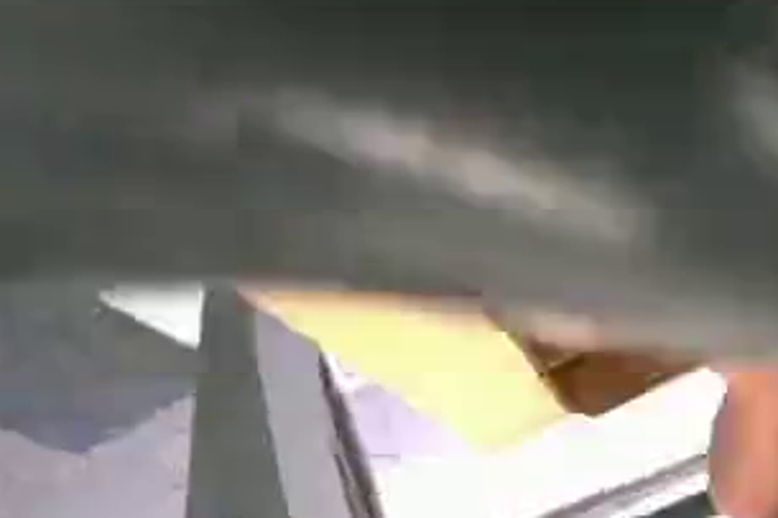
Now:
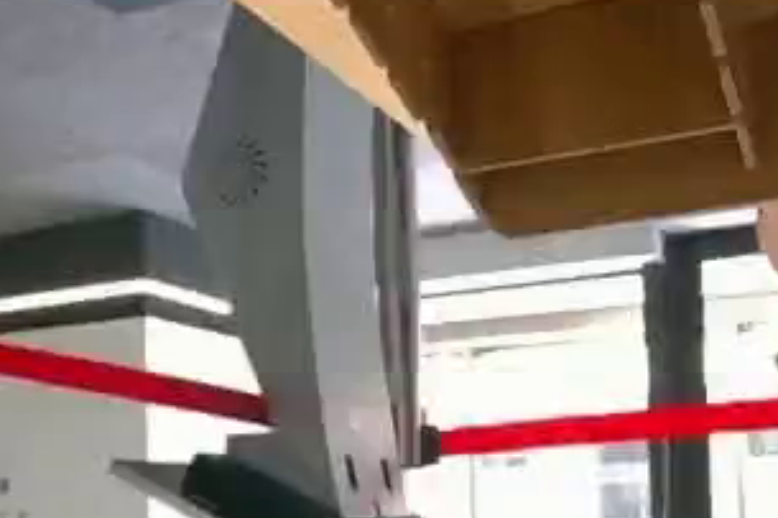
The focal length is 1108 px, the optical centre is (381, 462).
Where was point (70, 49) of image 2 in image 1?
[35, 497]
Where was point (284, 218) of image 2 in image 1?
out of view
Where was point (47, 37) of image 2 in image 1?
[13, 490]
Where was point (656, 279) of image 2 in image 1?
out of view
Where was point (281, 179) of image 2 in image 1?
out of view
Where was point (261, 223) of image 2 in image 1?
out of view
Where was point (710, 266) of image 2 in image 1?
out of view
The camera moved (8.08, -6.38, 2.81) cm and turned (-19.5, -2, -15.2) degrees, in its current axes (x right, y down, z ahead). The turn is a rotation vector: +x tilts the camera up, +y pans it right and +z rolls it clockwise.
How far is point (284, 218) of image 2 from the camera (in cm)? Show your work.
Match in image 1: out of view, so can't triangulate
Depth by eye ≈ 146.1 cm
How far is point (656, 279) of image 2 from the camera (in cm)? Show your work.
Match in image 1: out of view, so can't triangulate
Depth by eye ≈ 376.6 cm
